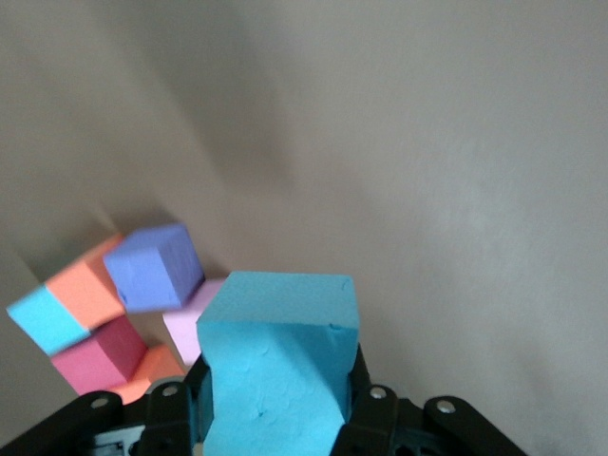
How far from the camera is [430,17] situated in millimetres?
275

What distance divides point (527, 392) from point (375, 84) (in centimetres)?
37.4

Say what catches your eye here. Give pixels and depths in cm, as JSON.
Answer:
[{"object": "light blue cube", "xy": [275, 366], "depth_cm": 12.7}]

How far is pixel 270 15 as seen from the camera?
288mm

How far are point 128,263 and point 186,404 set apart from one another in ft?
0.85

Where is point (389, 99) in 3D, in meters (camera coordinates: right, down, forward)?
(0.068, -0.109, 0.303)

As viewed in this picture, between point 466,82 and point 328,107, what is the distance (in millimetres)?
112

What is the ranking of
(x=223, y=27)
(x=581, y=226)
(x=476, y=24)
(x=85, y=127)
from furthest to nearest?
(x=85, y=127)
(x=581, y=226)
(x=223, y=27)
(x=476, y=24)

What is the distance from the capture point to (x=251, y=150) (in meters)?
0.34

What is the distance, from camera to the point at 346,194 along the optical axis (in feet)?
1.12

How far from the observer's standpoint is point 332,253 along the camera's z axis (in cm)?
36.9

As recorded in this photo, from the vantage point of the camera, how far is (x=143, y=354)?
445 millimetres

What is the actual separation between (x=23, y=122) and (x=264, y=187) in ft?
0.80

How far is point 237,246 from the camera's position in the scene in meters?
0.38

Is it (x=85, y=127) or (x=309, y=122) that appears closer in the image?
(x=309, y=122)

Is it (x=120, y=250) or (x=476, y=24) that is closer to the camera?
(x=476, y=24)

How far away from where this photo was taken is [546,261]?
34.3 centimetres

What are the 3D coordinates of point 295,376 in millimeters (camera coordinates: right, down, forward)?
(-4, 50, 128)
